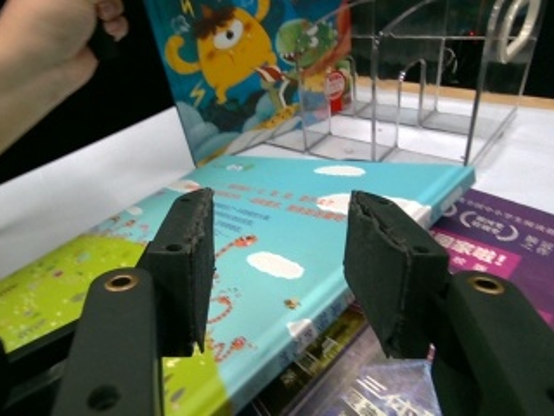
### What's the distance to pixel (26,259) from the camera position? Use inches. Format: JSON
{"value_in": 12.9}

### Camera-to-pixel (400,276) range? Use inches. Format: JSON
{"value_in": 3.0}

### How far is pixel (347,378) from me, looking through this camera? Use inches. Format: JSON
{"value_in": 6.3}

